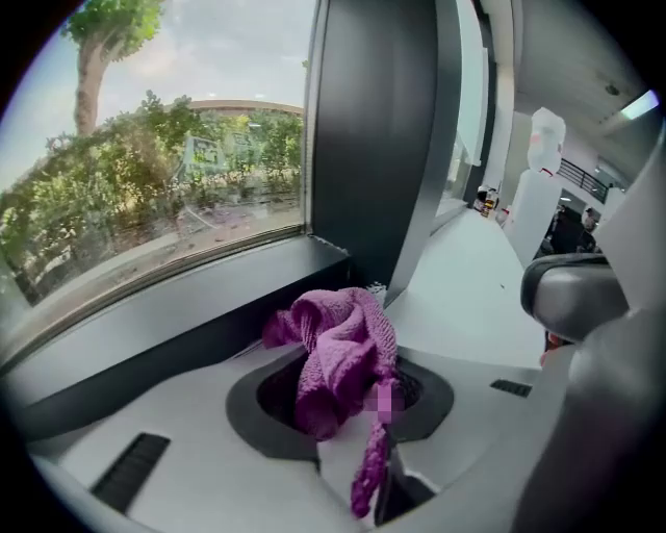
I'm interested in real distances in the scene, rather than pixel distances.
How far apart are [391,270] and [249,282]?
11.2cm

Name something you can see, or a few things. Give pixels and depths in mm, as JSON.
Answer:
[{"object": "dark post", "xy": [369, 135], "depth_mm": 93}, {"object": "purple cloth", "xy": [335, 353], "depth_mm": 71}]

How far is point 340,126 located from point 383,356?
168 mm

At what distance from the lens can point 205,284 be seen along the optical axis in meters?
0.103

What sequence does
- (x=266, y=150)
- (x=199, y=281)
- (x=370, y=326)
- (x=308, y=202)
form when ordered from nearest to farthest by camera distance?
1. (x=370, y=326)
2. (x=199, y=281)
3. (x=266, y=150)
4. (x=308, y=202)

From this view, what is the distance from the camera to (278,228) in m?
0.178

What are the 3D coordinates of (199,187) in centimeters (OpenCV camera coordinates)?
(-12.1, -7.0, 10.5)

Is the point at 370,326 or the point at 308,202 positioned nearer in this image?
the point at 370,326

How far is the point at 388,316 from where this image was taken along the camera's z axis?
156 millimetres

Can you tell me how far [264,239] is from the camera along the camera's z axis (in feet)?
0.547

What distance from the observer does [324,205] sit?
15.4 centimetres

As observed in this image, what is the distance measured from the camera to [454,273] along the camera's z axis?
0.238 meters

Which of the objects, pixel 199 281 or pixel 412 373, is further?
pixel 199 281

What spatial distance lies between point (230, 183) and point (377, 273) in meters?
0.161

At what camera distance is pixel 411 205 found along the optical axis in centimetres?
9.3

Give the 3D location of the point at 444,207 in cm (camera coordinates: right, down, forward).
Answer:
(41.5, -22.1, 50.4)

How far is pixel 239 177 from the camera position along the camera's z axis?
0.126 metres

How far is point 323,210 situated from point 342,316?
0.375ft
